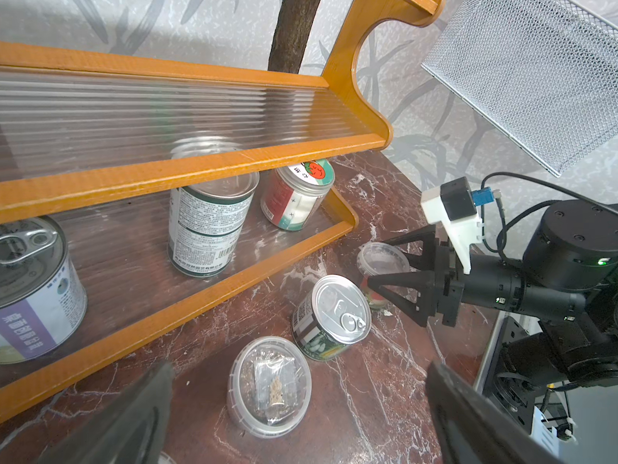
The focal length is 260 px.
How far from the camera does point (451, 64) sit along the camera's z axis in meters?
0.605

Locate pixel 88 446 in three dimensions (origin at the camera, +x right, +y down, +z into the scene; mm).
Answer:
(-52, 47, 58)

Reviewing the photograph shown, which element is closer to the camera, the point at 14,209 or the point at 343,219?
the point at 14,209

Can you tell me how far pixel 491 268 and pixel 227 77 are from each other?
13.83 inches

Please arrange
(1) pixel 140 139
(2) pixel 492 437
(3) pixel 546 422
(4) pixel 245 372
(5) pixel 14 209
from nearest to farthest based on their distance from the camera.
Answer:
1. (2) pixel 492 437
2. (5) pixel 14 209
3. (1) pixel 140 139
4. (4) pixel 245 372
5. (3) pixel 546 422

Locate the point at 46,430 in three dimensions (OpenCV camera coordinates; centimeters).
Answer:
(-19.6, 13.8, 18.4)

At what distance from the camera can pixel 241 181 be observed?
22.5 centimetres

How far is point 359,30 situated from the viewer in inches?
13.58

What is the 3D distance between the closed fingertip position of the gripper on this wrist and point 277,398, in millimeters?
141

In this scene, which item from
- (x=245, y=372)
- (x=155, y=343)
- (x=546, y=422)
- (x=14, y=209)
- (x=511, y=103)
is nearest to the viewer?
(x=14, y=209)

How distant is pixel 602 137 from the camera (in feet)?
1.675

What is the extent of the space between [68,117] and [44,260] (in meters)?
0.090

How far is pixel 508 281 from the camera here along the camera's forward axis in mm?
291

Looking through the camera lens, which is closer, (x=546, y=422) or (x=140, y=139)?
(x=140, y=139)

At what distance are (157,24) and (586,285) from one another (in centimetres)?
69.1

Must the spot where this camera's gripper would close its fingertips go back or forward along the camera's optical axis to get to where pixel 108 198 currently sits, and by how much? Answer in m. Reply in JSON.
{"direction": "forward", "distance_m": 0.049}

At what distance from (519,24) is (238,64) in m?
0.595

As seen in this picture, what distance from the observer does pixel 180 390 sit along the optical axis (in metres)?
0.234

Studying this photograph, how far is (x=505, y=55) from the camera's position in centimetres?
56.5

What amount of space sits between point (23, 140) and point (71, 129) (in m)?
0.025

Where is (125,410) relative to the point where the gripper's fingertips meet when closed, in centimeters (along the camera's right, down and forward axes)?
(-4.6, -0.4, -2.6)

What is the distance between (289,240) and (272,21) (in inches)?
20.55

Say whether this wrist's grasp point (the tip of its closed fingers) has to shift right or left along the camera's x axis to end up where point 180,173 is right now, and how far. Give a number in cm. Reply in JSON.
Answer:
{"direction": "left", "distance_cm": 8.2}

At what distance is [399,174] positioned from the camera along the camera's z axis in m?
0.717

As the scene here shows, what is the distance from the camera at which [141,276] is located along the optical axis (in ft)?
0.893

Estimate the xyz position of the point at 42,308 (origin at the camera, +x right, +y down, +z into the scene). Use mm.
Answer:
(-176, 47, 162)

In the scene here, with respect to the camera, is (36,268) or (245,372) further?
(245,372)
